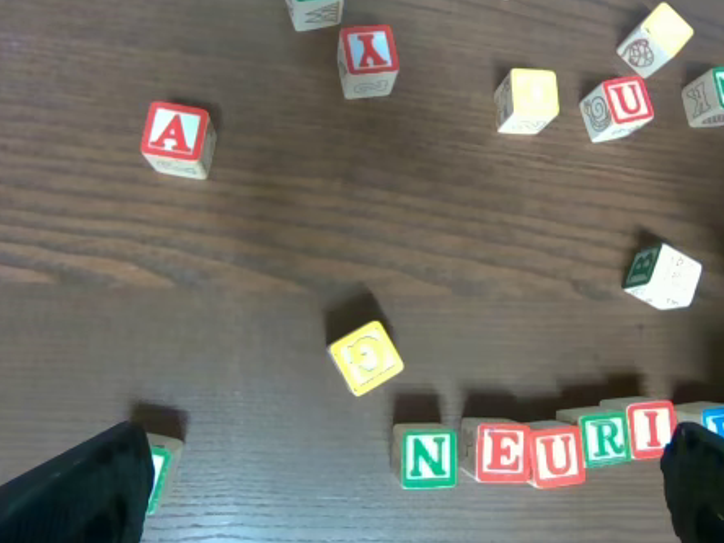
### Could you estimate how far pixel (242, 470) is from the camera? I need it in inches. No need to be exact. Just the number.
12

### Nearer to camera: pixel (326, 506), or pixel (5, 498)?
pixel (5, 498)

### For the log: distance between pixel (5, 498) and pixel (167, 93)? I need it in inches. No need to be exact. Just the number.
11

